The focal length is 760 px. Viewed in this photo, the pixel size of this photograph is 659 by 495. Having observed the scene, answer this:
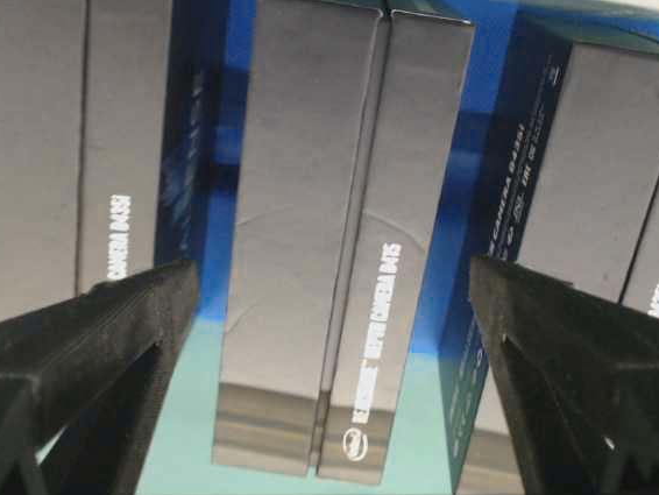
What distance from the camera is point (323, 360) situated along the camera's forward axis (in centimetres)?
22.2

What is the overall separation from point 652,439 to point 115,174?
0.524 ft

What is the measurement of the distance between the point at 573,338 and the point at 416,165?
0.099 metres

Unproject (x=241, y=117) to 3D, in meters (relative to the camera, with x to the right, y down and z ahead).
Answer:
(-0.034, -0.050, 0.292)

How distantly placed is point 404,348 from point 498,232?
0.048 m

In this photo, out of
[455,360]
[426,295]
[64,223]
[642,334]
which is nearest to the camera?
[642,334]

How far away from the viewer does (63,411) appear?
0.100 meters

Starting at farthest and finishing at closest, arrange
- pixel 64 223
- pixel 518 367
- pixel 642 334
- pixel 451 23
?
pixel 64 223, pixel 451 23, pixel 518 367, pixel 642 334

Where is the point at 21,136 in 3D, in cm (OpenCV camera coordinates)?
(-8.3, -3.0, 20.5)

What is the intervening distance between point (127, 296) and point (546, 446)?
0.236 feet

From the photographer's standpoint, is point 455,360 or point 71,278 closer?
point 71,278

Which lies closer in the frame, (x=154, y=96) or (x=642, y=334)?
(x=642, y=334)

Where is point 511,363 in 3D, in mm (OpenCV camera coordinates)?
(33, 21, 136)

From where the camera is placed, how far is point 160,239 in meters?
0.222

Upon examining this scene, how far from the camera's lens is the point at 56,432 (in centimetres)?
9.8

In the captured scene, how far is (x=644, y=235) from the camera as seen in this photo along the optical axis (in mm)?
203

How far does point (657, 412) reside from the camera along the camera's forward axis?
3.32 inches

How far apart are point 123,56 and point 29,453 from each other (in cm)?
12.9

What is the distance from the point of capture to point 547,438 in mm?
122

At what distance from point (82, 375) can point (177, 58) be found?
0.123 metres

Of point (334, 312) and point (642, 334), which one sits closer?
point (642, 334)

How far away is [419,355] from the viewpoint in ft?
1.058

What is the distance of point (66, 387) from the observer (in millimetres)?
101
